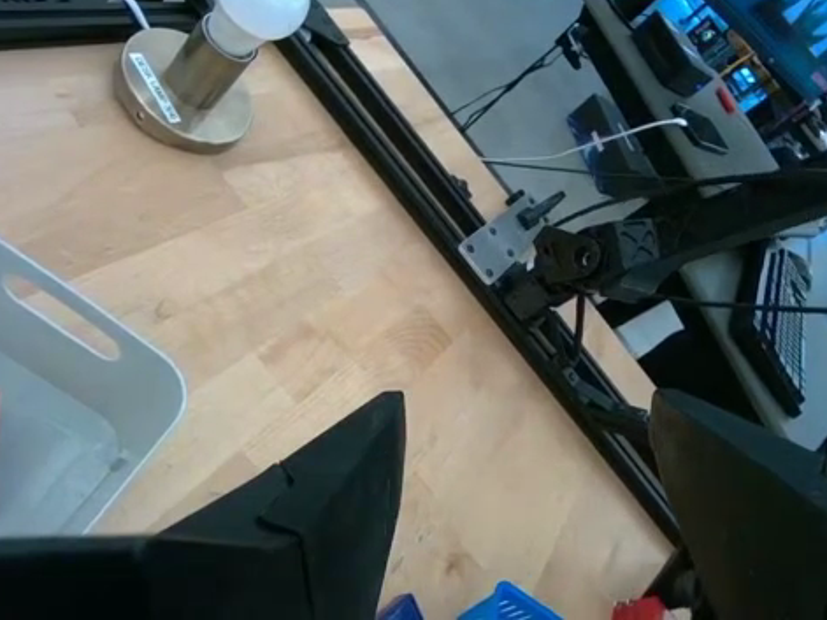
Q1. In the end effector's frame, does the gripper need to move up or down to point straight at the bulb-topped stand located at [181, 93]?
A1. Up.

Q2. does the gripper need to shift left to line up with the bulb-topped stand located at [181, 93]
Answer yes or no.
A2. Yes.

